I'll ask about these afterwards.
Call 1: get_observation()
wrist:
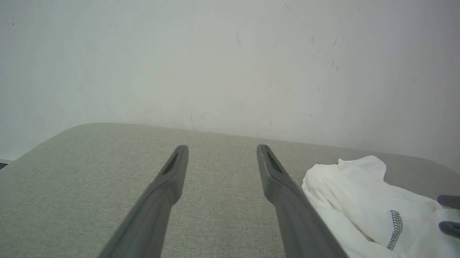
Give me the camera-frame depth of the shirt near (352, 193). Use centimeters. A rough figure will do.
It's 22 centimetres away.

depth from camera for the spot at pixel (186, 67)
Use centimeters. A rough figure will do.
52 centimetres from the camera.

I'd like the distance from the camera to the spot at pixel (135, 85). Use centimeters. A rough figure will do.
Roughly 55 centimetres from the viewpoint.

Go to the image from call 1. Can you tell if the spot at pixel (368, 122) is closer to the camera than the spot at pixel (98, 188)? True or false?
false

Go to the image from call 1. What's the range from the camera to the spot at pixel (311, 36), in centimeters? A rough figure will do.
The spot at pixel (311, 36) sits about 47 centimetres away.

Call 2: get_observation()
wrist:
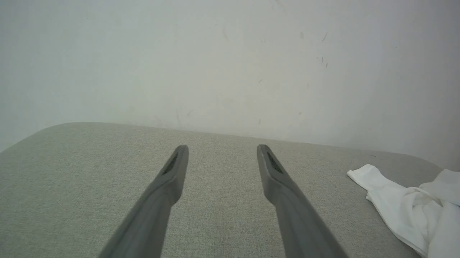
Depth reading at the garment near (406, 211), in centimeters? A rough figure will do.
It's roughly 23 centimetres from the lens.

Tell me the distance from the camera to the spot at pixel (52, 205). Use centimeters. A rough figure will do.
21 centimetres or so.

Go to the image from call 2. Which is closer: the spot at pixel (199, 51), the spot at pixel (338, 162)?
I'd say the spot at pixel (338, 162).

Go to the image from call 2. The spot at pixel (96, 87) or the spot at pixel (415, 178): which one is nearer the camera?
The closer one is the spot at pixel (415, 178).

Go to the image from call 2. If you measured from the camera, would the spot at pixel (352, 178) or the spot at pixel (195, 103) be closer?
The spot at pixel (352, 178) is the nearer one.

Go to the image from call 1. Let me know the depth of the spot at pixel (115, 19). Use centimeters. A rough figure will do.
The camera is 46 centimetres from the spot at pixel (115, 19).

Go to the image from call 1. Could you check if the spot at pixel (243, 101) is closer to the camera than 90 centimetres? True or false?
true

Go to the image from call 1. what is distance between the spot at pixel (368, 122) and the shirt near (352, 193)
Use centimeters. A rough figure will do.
It's about 51 centimetres.

